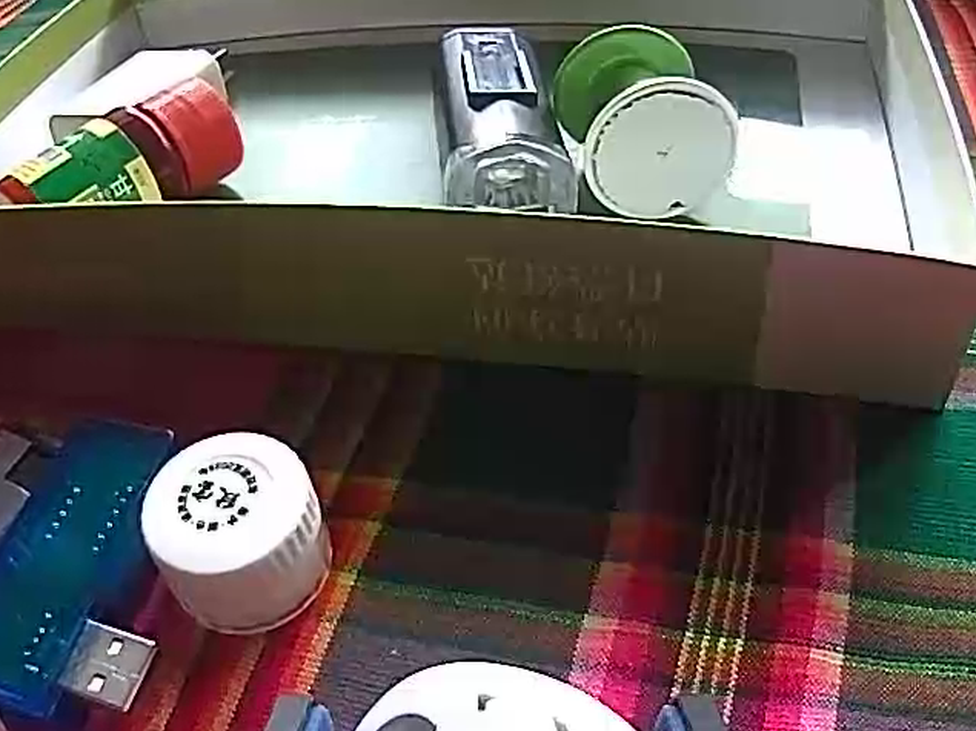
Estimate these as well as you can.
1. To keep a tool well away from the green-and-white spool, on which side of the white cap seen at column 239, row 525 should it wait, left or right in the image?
left
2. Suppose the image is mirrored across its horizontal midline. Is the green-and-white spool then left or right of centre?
right
